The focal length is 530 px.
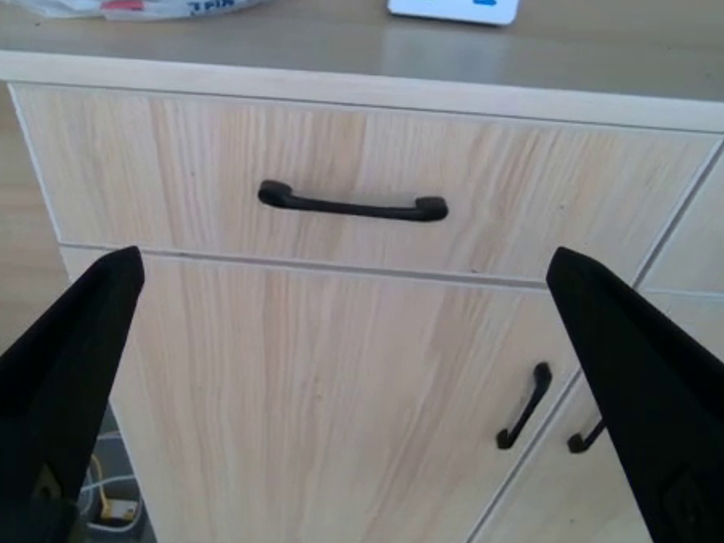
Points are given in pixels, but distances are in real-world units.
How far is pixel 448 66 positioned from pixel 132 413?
443mm

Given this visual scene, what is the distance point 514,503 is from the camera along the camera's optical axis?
2.074ft

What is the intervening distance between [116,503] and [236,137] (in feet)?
3.176

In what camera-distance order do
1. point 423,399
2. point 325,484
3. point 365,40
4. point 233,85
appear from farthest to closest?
point 325,484 → point 423,399 → point 365,40 → point 233,85

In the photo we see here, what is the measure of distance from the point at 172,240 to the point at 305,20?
0.596ft

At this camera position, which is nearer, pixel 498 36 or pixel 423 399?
pixel 498 36

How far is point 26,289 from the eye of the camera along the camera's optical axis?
1.059 m

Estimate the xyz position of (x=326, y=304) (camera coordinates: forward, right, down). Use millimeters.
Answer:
(418, -28, 27)

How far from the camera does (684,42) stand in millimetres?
408

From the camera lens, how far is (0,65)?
29.2 cm

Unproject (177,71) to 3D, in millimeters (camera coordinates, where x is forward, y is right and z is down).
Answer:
(297, -106, -114)

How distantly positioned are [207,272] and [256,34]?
0.171m

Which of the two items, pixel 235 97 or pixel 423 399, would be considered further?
pixel 423 399

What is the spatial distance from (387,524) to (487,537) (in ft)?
0.426

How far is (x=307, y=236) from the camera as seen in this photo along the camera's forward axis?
37.3cm

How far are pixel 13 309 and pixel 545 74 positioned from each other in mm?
1177

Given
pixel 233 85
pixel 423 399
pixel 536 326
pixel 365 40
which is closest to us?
pixel 233 85

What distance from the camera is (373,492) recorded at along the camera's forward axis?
0.623m

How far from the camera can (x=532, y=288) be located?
1.342 feet

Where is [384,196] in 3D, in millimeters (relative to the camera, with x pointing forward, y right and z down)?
(353, 15, -49)

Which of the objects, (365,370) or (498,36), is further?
(365,370)

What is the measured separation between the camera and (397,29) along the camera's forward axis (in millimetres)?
374

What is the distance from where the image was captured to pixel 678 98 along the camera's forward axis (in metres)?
0.321
